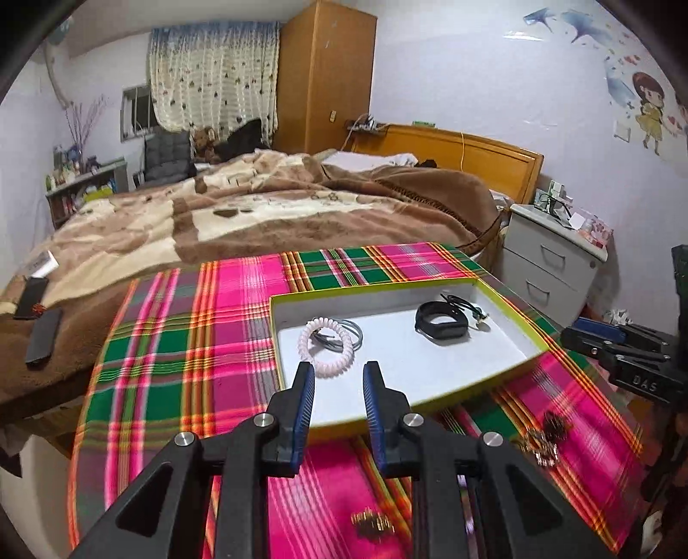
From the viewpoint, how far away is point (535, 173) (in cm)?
89.0

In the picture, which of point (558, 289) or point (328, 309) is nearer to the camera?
point (328, 309)

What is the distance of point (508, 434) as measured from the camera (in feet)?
0.589

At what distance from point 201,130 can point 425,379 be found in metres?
2.577

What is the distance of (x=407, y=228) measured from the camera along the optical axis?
715mm

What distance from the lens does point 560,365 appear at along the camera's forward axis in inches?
9.79

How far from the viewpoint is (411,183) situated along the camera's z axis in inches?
37.62

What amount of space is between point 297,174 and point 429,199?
641mm

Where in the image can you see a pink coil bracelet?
(304,344)

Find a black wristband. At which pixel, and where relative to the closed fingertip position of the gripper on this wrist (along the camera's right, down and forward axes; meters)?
[449, 334], offset (0.121, 0.003, 0.143)

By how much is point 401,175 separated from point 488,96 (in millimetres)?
871

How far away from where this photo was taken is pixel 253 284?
1.125 feet

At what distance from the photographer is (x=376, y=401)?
3.44 inches

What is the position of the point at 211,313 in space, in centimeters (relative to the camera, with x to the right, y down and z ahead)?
(-15.3, 1.5, 28.6)

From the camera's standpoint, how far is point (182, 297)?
0.304m

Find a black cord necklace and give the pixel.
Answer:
[468, 308]

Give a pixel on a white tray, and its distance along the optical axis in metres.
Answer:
(409, 366), 0.245 metres

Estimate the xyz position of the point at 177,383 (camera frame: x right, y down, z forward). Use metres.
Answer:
(-0.150, 0.076, 0.200)

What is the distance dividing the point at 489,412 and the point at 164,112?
2.760 metres

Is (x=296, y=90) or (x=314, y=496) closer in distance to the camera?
(x=314, y=496)

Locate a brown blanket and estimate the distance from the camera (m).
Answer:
(257, 214), 0.716 m

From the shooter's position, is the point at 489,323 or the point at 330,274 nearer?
the point at 489,323
